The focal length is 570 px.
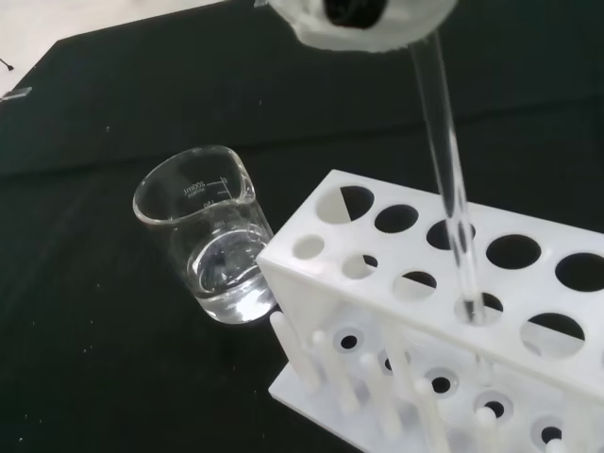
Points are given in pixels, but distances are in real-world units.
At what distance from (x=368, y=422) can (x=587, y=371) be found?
0.13 m

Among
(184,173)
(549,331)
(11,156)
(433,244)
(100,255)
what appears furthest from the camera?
(11,156)

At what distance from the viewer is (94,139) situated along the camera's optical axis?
0.62 metres

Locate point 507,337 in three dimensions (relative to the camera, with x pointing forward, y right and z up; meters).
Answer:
(0.217, 0.076, -0.041)

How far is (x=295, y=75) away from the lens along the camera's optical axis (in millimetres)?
592

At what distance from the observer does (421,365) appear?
315 mm

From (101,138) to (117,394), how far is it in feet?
1.10

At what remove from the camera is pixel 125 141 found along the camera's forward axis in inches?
23.65

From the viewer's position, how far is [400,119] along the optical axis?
486 millimetres

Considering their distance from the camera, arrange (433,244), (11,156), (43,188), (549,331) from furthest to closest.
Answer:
(11,156)
(43,188)
(549,331)
(433,244)

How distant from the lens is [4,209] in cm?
57.2

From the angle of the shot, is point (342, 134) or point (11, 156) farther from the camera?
point (11, 156)

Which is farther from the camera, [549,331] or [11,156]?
[11,156]

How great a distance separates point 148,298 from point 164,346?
0.05 meters

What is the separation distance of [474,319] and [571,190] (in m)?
0.20

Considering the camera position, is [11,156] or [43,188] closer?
[43,188]

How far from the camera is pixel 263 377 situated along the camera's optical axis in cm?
34.5

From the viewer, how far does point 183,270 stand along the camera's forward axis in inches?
13.69

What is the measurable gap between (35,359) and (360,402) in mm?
243

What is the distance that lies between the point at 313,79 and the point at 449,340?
0.40 m

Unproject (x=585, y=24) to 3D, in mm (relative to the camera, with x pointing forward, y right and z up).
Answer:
(505, 244, 177)

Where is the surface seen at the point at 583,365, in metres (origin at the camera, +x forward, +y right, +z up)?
(0.201, 0.096, -0.048)

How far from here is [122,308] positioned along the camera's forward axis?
423 millimetres
